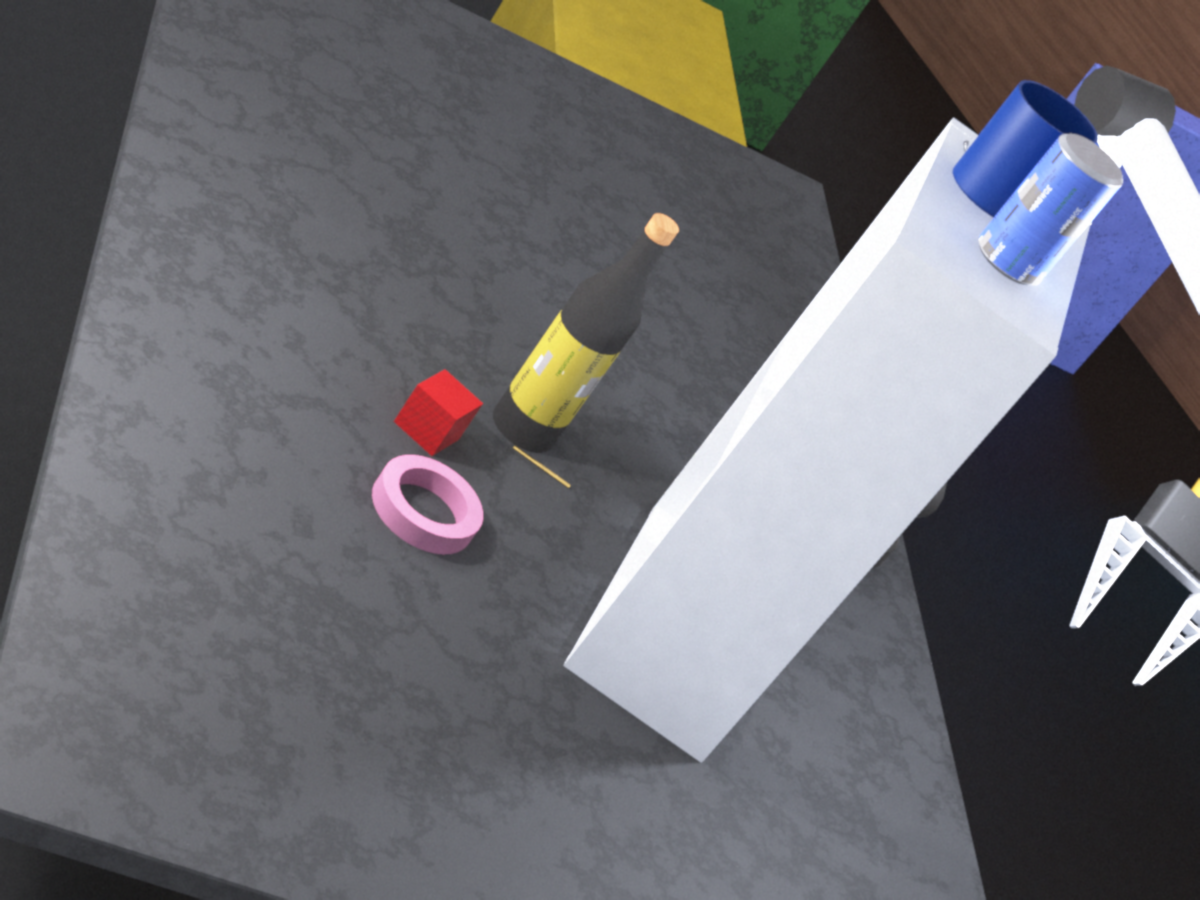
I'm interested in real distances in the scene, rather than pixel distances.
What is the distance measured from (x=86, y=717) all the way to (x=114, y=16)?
2345 millimetres

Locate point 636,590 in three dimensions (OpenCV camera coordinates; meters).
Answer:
(0.034, 0.132, 1.999)

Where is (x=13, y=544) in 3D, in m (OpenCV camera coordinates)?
(-0.757, 0.122, 2.744)

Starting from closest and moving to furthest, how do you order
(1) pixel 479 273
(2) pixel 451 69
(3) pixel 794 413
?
(3) pixel 794 413, (1) pixel 479 273, (2) pixel 451 69

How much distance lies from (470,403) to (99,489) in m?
0.44

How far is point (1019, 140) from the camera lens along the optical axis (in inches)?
73.81

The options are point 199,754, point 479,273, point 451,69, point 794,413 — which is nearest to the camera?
point 199,754

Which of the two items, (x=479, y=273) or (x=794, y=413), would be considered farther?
(x=479, y=273)

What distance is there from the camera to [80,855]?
1.63 meters

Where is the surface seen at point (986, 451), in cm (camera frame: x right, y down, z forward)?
(78.9, 0.3, 434.3)

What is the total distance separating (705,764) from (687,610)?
0.574 ft

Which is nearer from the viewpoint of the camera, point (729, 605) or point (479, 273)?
point (729, 605)

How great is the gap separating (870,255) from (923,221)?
0.28 metres

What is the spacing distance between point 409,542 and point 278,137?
0.64 metres

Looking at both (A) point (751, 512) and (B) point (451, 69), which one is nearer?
(A) point (751, 512)

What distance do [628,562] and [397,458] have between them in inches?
10.69

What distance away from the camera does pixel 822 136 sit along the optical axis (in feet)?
16.58

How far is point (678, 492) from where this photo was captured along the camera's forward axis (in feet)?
7.54

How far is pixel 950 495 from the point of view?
413.2 cm

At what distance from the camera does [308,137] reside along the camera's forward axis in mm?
2513

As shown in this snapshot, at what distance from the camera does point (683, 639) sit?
79.07 inches

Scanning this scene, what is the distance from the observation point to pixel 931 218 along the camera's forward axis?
1.84m

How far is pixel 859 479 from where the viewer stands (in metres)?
1.88
